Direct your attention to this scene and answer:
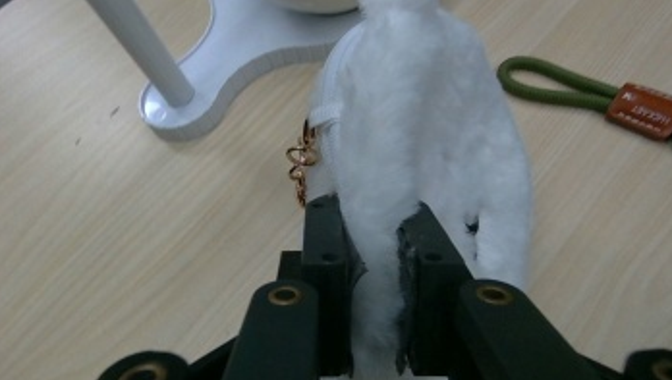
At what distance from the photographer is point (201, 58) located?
28.5 cm

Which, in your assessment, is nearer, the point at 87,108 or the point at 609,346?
the point at 609,346

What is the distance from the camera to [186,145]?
0.895 feet

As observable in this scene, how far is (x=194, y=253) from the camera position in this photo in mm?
237

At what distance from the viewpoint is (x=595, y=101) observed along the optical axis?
0.768 ft

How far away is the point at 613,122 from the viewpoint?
231 millimetres

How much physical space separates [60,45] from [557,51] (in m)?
0.37

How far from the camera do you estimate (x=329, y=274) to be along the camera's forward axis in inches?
3.10

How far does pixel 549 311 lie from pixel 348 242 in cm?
14.4

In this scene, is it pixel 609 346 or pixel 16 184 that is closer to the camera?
pixel 609 346

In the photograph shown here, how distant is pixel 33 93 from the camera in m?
0.32

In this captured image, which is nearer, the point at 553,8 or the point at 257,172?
the point at 257,172

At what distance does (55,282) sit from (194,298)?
0.09 meters

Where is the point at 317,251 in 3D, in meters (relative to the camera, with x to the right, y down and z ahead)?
(-0.004, 0.012, 0.083)

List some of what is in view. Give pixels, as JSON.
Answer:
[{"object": "white plush", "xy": [427, 141]}, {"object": "small copper chain", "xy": [302, 166]}]

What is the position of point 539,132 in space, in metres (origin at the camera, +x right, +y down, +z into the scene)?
(0.114, -0.032, 0.235)

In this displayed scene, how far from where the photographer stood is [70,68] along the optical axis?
1.066 ft

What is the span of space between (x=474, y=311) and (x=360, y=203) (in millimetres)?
39
